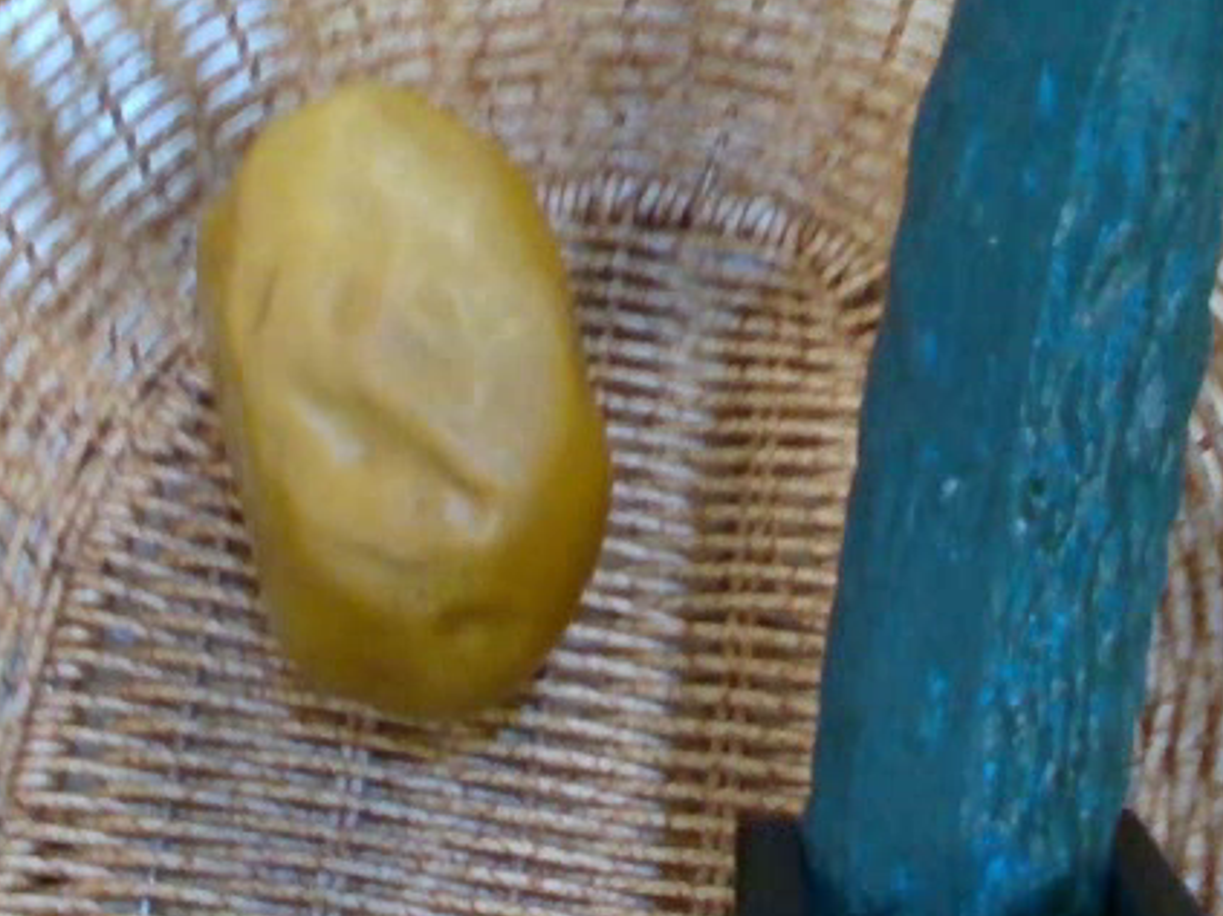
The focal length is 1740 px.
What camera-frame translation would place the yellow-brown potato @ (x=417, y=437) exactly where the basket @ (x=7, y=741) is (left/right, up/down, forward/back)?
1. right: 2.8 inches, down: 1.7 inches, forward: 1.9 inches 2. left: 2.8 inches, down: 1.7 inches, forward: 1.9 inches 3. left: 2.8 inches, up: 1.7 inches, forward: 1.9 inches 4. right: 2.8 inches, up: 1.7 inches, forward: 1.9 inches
2.
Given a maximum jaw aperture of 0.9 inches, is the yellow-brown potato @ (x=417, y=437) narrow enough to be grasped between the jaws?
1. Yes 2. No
2.
